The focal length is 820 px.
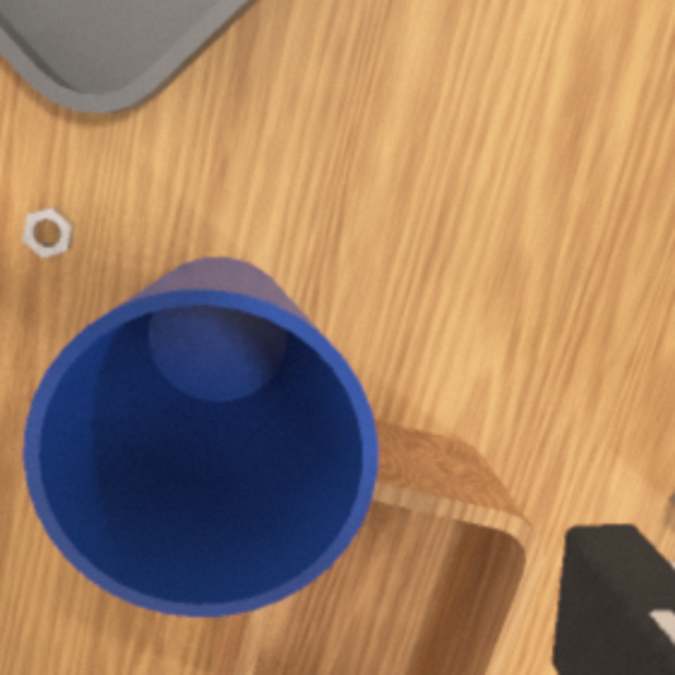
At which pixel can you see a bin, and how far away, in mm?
(380, 649), 282 mm

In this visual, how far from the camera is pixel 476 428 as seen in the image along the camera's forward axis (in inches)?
10.55

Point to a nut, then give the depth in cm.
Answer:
[34,236], 23.2 cm

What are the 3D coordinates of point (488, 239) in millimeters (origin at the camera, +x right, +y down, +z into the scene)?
(45, -30, 252)

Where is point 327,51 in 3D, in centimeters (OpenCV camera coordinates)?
(-0.3, -8.1, 23.3)

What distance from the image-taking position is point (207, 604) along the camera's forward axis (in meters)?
0.164

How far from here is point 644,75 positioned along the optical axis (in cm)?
24.5

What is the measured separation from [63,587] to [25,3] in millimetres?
182

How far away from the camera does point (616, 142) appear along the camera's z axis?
0.249 meters

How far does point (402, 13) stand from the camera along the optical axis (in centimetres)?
23.3

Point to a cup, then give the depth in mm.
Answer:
(202, 445), 225 mm

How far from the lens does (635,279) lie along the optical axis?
26.1 cm

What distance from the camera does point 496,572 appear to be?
24.1 centimetres

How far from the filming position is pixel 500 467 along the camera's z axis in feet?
0.894
